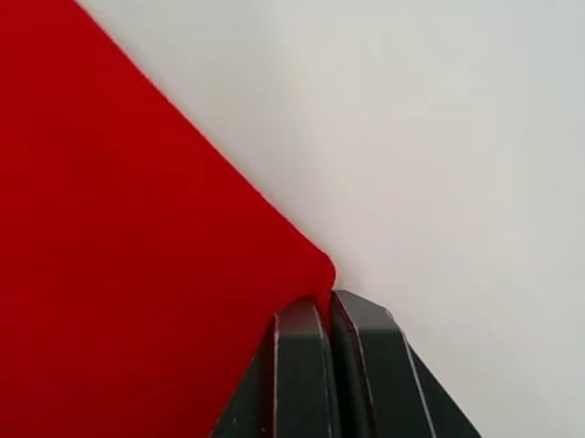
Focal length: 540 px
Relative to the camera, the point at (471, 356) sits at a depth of 9.5 cm.
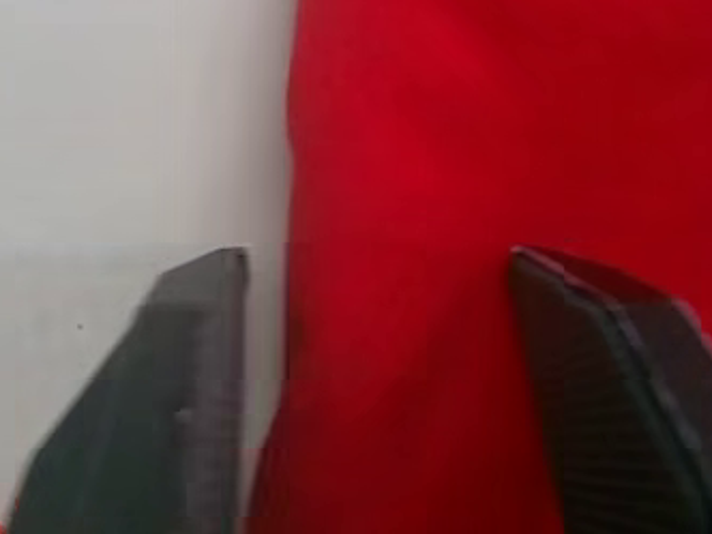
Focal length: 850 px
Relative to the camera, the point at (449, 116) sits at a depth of 10.1 cm.
